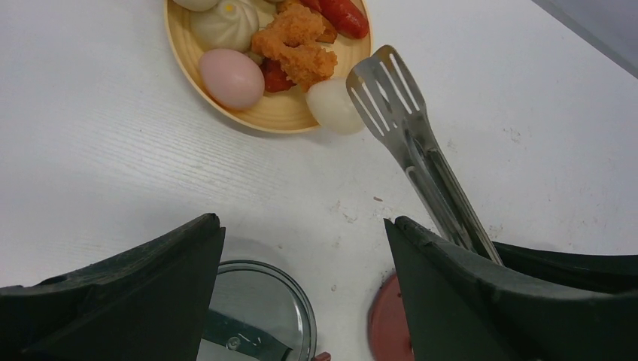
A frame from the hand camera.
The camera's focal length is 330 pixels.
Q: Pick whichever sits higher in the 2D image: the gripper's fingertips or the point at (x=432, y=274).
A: the gripper's fingertips
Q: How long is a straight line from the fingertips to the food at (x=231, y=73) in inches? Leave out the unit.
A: 6.9
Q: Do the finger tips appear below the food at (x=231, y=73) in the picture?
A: yes
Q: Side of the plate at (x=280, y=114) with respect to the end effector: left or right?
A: left
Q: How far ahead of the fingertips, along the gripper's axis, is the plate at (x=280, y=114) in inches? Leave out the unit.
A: 6.8
